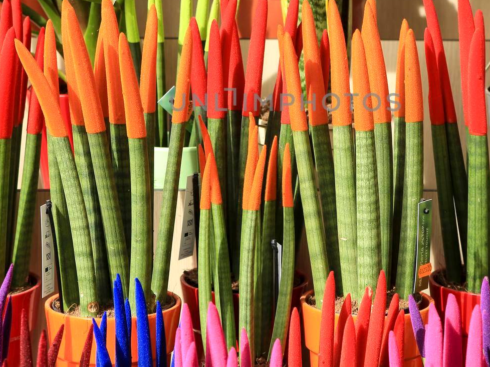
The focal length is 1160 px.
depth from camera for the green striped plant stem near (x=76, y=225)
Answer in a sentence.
The camera depth at the green striped plant stem near (x=76, y=225) is 0.880 meters.
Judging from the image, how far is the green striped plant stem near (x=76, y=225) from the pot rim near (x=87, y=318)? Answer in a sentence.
As the crow flies, the green striped plant stem near (x=76, y=225) to the pot rim near (x=87, y=318) is 0.071 meters.
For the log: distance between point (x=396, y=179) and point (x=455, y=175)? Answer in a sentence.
Measured point to point, point (x=396, y=179) and point (x=455, y=175) are 0.050 meters apart.
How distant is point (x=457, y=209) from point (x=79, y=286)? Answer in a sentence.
The distance separating point (x=79, y=286) and point (x=457, y=209) is roughly 0.307 meters.
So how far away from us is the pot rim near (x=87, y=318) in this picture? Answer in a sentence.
From where the picture was taken, the pot rim near (x=87, y=318) is about 0.878 meters away.
